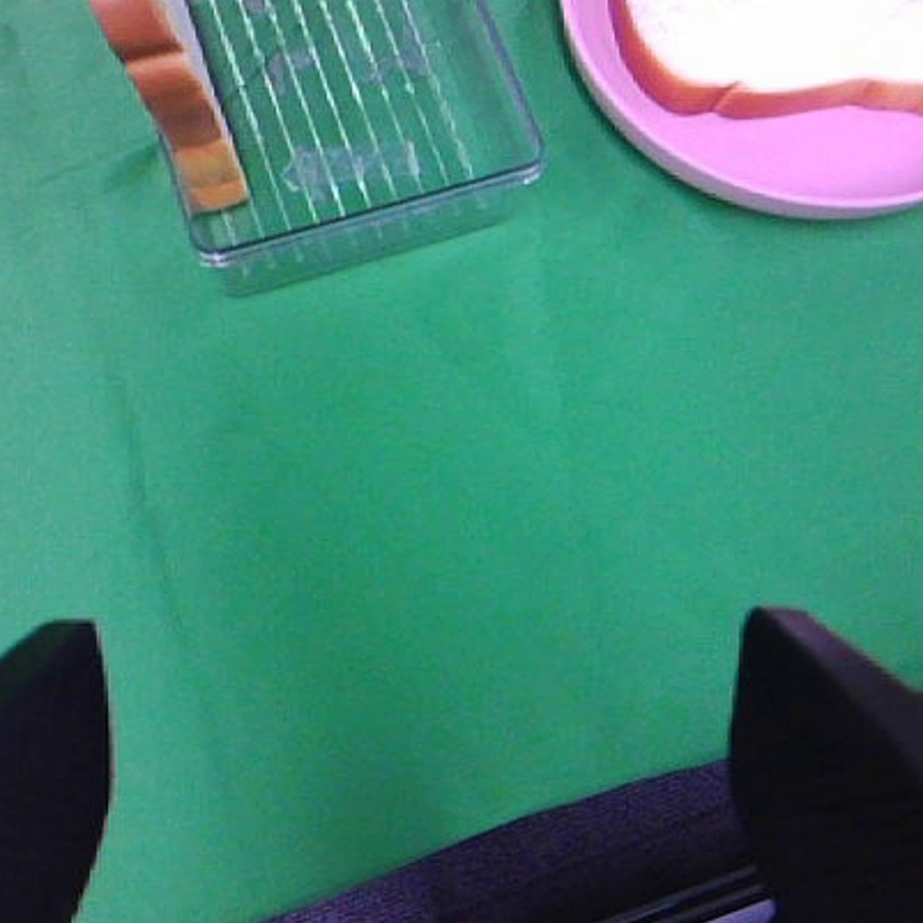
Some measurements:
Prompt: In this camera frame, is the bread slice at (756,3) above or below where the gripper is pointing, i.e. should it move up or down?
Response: Up.

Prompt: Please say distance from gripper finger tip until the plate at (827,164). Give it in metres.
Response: Roughly 0.403 m.

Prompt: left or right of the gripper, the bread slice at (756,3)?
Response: Right.

